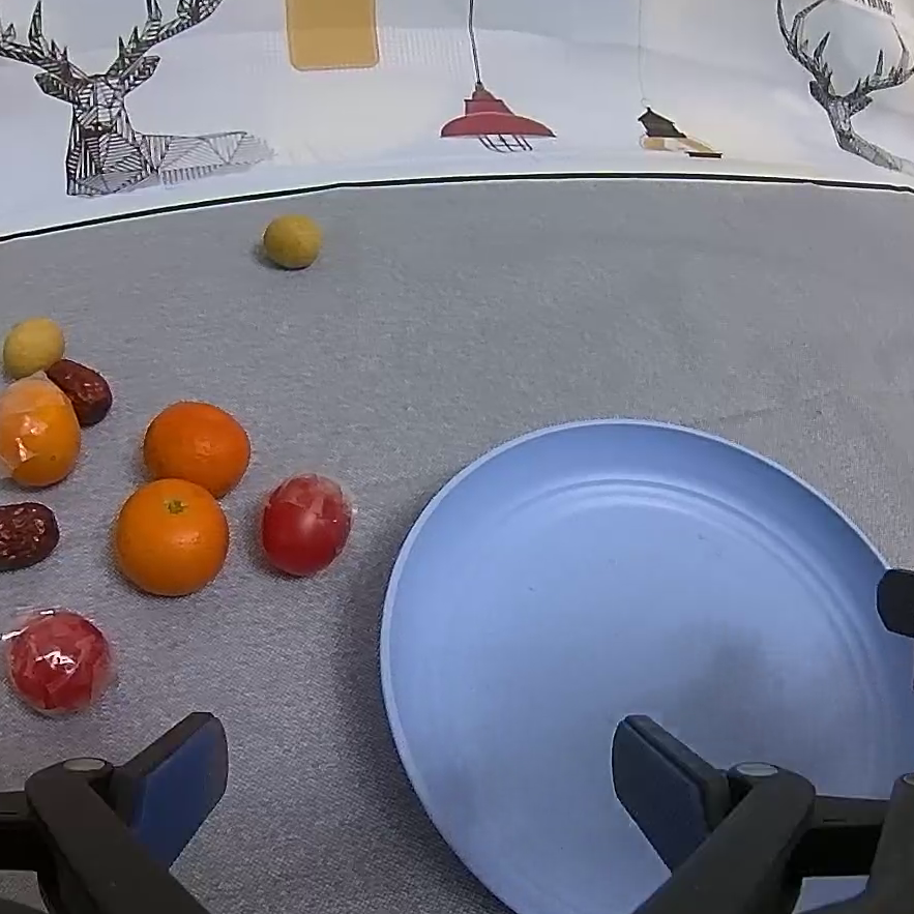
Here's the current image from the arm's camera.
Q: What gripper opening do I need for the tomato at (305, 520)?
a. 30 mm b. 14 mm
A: a
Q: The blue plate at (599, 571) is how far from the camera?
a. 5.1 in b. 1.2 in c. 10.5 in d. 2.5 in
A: c
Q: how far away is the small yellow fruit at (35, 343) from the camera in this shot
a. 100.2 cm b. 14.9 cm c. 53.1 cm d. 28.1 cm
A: d
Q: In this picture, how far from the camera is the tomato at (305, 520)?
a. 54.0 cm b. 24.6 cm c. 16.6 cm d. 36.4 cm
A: b
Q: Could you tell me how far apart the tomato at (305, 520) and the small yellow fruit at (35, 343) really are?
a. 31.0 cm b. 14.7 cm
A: b
